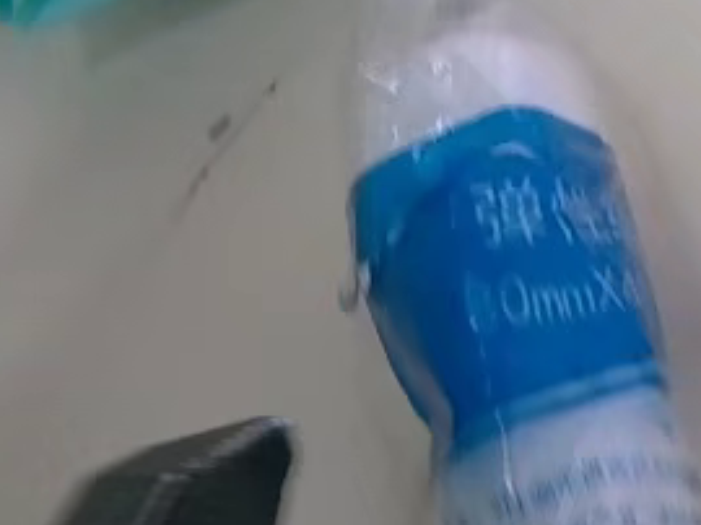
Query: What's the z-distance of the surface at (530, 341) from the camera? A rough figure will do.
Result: Roughly 109mm from the viewpoint.
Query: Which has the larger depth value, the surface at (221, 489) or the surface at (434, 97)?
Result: The surface at (434, 97) lies farther out.
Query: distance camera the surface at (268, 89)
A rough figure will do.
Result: About 149mm from the camera.
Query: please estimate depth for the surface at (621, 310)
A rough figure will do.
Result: Close to 112mm.
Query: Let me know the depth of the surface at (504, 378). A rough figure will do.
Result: That's 108mm.
